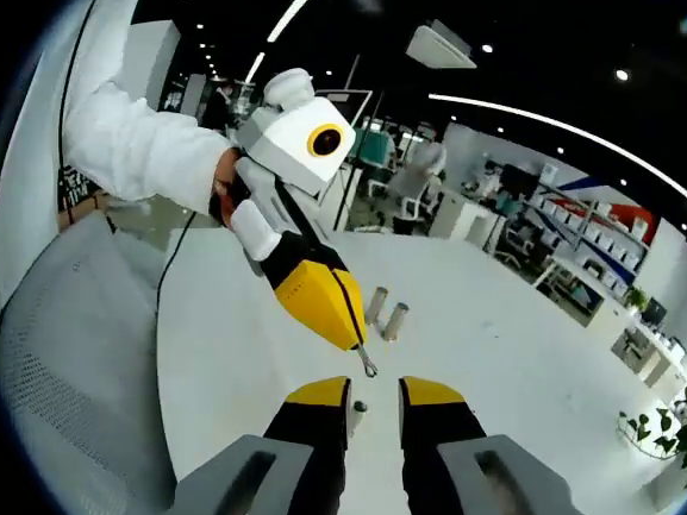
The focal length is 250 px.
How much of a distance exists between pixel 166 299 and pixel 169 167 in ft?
0.758

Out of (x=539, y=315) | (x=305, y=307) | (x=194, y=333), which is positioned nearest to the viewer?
(x=305, y=307)

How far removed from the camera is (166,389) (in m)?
0.198

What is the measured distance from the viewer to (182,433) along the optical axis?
0.537ft

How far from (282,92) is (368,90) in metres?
0.642

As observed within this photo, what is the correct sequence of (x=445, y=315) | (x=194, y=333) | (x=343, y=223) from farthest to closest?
(x=343, y=223)
(x=445, y=315)
(x=194, y=333)

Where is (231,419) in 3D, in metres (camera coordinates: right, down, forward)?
(-0.118, 0.162, 0.200)

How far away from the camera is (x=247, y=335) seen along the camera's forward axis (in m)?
0.310

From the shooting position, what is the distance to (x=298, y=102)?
151mm

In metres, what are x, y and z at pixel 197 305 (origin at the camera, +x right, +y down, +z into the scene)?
(-0.219, 0.068, 0.327)

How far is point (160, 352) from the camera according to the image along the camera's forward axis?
235 millimetres

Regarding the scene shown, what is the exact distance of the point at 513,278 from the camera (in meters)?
0.845

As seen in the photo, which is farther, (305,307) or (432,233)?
(432,233)

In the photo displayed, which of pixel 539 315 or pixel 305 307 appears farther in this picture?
pixel 539 315

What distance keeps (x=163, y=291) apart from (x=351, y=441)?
1.118ft

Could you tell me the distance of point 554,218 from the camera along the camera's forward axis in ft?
11.930

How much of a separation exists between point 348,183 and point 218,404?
194.0 cm

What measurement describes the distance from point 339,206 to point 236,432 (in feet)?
6.688

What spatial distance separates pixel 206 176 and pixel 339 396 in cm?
19.1

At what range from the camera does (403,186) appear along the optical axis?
8.494 feet

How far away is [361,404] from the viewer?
0.194 metres

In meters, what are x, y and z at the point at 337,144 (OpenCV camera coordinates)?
(-0.005, -0.083, 0.173)

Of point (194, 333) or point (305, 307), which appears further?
point (194, 333)
